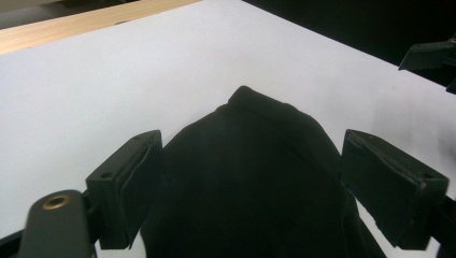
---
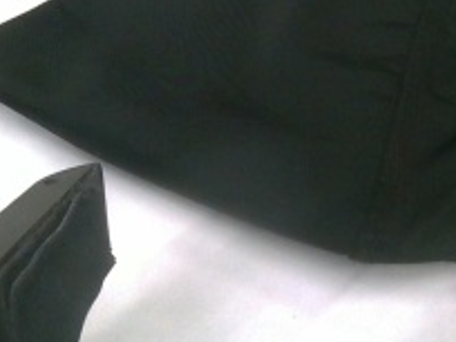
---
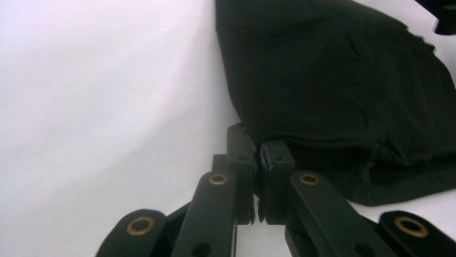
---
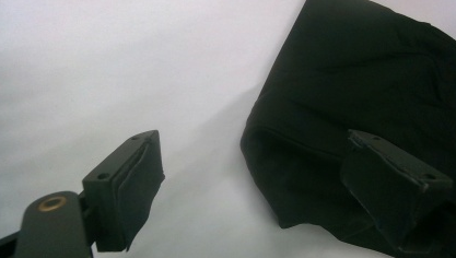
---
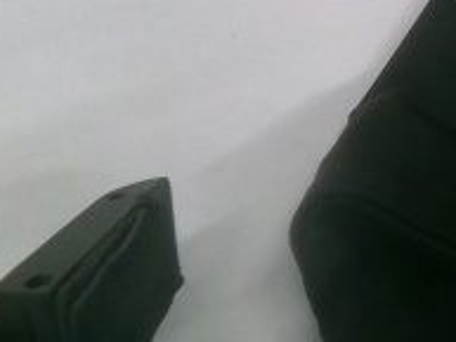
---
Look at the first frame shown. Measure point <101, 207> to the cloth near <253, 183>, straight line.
0.153 m
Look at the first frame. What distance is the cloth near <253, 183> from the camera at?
Somewhere near 0.204 m.
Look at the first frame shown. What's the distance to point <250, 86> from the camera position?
The camera is 0.306 m from point <250, 86>.
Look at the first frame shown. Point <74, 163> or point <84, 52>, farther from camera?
Point <84, 52> is farther.
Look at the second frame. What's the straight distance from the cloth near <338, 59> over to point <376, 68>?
0.013 m
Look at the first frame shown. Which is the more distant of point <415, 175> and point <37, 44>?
I'd go with point <37, 44>.
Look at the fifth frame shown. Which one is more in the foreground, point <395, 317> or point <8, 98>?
Closer: point <395, 317>
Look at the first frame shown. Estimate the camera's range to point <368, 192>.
It's roughly 0.081 m from the lens.
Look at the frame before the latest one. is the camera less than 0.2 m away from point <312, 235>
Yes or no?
yes
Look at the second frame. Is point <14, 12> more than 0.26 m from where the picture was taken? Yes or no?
no
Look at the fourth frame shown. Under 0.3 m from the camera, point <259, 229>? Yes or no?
yes
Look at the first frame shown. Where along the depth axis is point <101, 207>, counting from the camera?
Depth: 0.064 m.
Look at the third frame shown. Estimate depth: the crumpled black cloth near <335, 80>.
Somewhere near 0.201 m.
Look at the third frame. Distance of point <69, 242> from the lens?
Its depth is about 0.097 m.
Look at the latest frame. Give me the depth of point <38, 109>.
Around 0.134 m.
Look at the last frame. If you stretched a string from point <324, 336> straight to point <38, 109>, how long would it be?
My estimate is 0.086 m.
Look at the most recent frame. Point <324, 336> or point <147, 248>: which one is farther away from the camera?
Point <324, 336> is more distant.
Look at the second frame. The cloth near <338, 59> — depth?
Close to 0.161 m.
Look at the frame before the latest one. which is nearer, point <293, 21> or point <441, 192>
Point <441, 192>, it seems.
